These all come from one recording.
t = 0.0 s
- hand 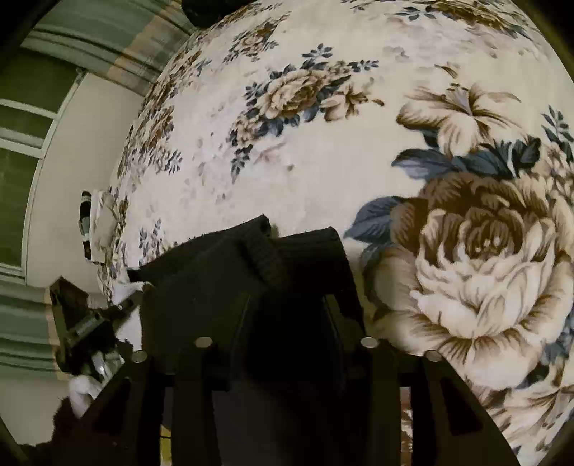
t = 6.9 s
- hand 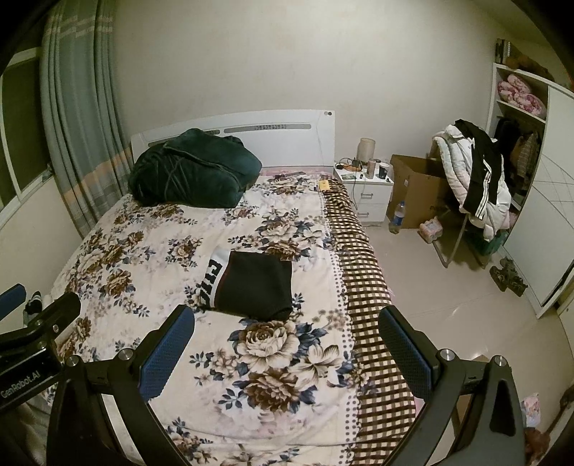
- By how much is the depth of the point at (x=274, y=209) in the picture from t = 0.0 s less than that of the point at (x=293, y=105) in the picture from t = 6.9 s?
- 1295 millimetres.
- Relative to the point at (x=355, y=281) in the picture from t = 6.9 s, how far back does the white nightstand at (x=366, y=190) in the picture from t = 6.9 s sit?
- About 858 millimetres.
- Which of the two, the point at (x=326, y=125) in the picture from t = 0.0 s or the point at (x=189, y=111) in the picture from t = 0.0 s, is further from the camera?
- The point at (x=189, y=111) in the picture from t = 0.0 s.
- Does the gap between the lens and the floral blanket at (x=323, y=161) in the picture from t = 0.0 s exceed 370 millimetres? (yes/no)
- No.
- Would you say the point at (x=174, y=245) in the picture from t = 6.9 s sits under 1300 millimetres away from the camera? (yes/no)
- Yes.
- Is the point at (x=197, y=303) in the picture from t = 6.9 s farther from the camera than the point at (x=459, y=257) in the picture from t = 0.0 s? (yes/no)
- Yes.
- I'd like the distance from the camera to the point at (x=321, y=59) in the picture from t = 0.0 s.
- About 272 millimetres.
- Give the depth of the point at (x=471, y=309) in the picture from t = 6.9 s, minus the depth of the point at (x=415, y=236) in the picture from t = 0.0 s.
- 1032 millimetres.
